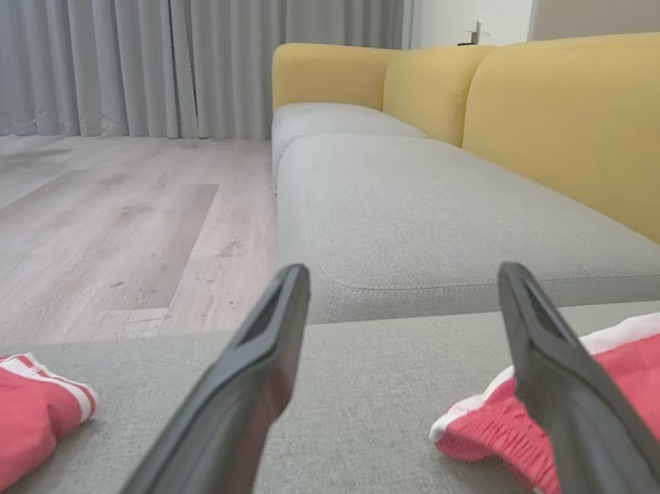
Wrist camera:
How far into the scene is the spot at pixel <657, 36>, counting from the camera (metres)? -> 0.799 metres
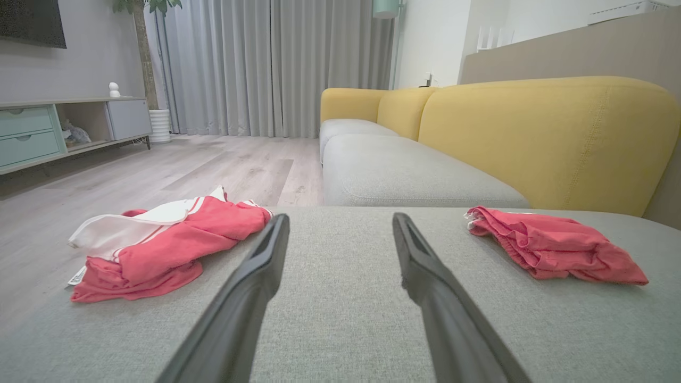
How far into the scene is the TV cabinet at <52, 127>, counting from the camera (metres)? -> 1.548 metres
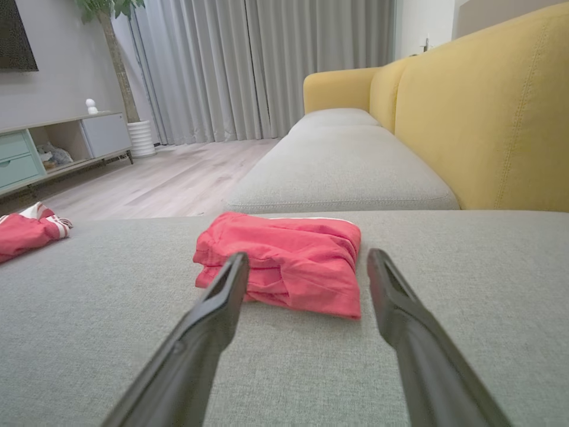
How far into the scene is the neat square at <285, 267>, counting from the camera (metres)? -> 0.240 metres
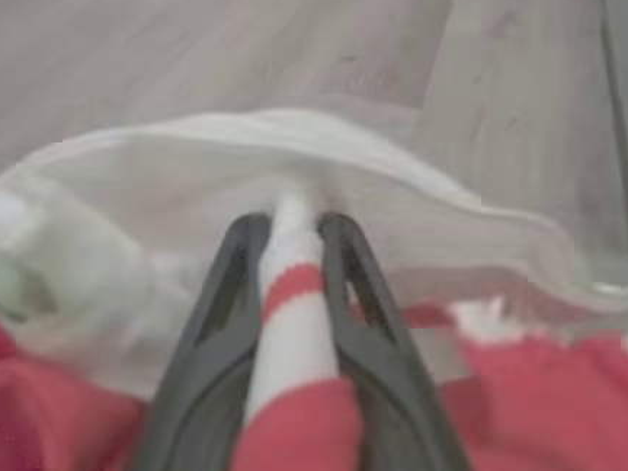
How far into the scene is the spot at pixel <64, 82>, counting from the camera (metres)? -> 1.157 metres
